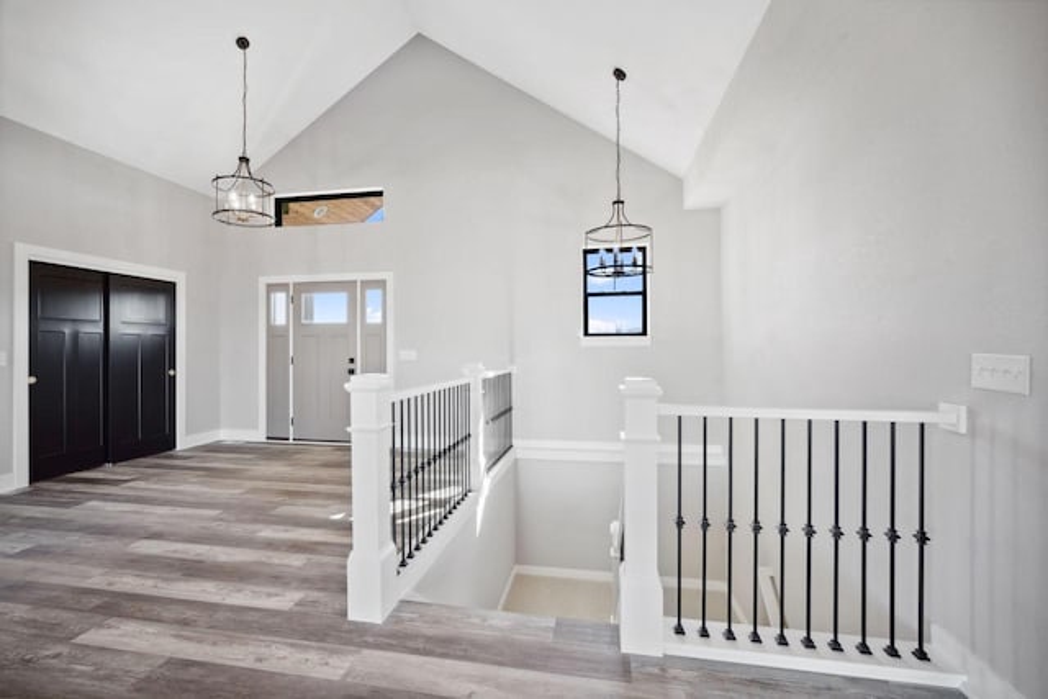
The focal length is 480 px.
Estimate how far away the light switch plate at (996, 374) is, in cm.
149.0
